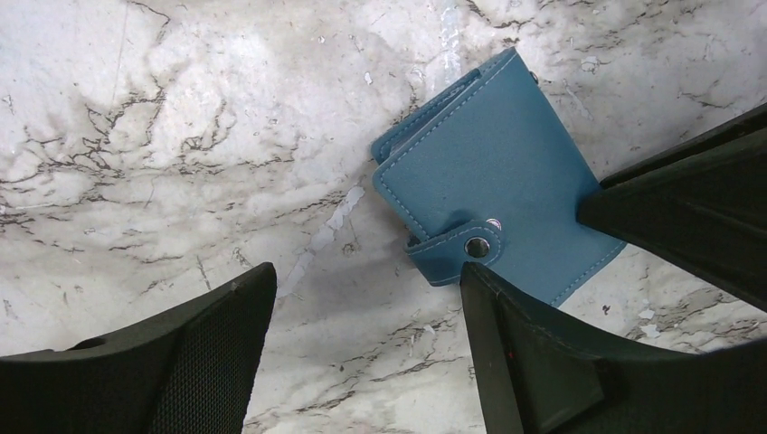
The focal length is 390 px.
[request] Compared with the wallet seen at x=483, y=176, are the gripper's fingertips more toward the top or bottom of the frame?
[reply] bottom
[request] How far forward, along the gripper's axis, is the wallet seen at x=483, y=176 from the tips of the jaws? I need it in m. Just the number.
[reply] 0.033
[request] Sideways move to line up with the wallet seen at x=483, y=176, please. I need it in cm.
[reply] 4.6 to the right
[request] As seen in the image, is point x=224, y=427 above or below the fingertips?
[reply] below
